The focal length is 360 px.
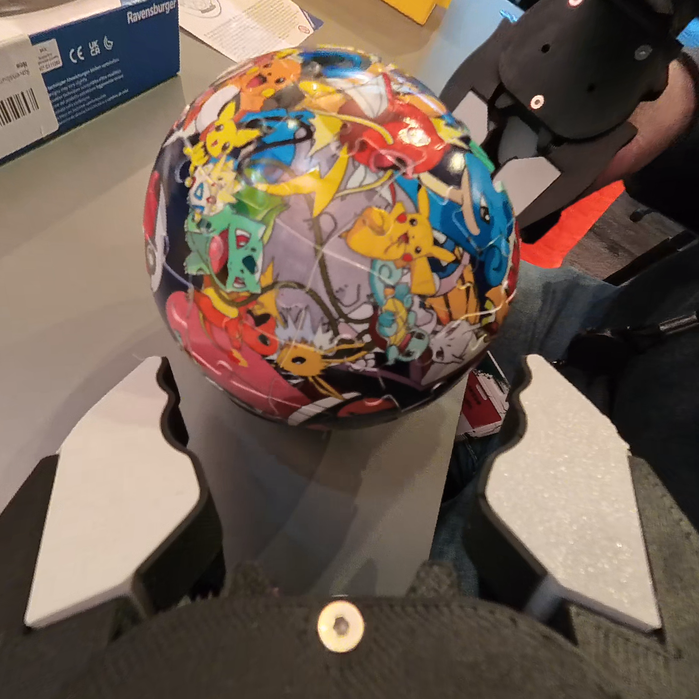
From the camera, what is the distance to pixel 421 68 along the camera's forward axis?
42.8 centimetres

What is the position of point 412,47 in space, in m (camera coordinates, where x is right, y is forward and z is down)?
(0.072, 0.447, -0.345)

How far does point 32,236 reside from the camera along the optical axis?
0.180 meters

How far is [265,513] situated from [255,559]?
0.059 ft

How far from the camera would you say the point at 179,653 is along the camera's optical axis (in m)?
0.043

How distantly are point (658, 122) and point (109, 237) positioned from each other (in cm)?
31.5

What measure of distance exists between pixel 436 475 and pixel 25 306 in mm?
213

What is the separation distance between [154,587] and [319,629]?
0.102 ft

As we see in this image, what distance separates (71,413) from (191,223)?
0.368 feet

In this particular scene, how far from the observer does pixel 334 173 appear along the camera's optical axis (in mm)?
84

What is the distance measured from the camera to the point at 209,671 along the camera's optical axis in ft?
0.138

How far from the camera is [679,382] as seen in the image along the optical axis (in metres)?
0.196

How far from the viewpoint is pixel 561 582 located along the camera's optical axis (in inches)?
2.19

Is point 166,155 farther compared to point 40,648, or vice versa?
point 166,155

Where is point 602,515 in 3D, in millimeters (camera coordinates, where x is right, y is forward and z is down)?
(47, 66, 31)

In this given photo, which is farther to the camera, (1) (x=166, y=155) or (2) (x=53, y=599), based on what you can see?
(1) (x=166, y=155)

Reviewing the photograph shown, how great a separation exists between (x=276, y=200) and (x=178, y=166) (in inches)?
1.22

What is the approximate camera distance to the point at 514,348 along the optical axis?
31.5 cm

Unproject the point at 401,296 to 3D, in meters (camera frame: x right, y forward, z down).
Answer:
(0.012, 0.089, -0.012)

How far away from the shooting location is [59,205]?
193 millimetres
